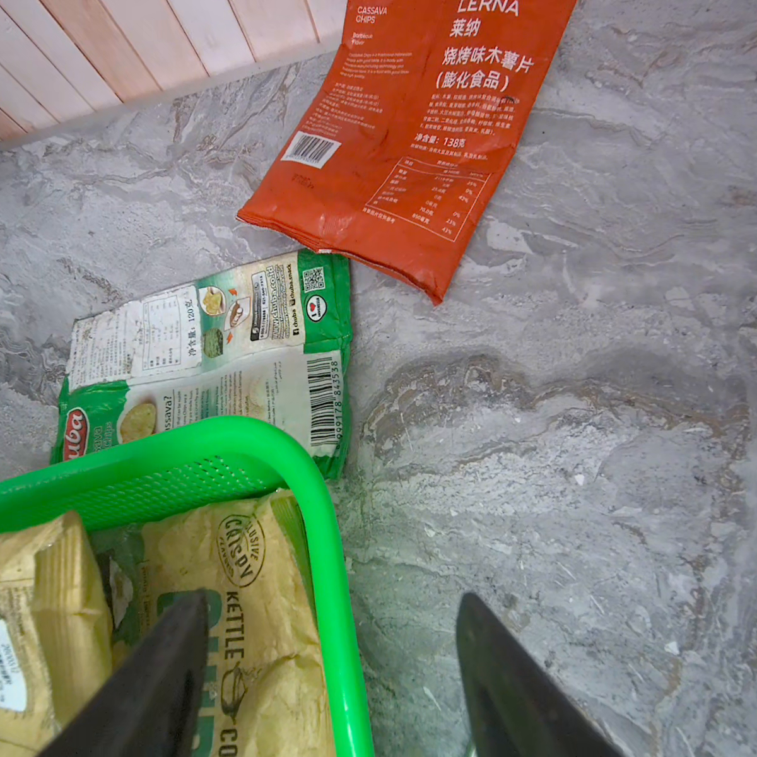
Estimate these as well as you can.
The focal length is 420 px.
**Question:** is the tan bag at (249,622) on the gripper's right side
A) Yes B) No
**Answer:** B)

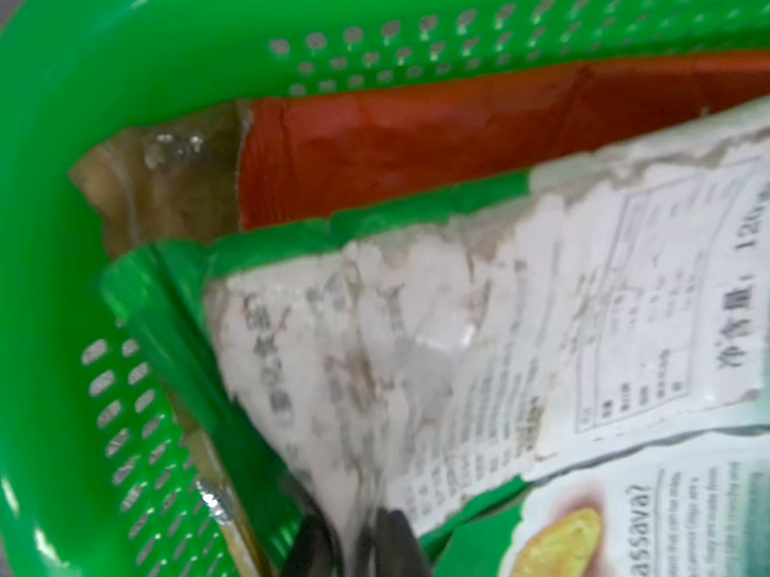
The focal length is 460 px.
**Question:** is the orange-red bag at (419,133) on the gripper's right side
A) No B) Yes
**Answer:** B)

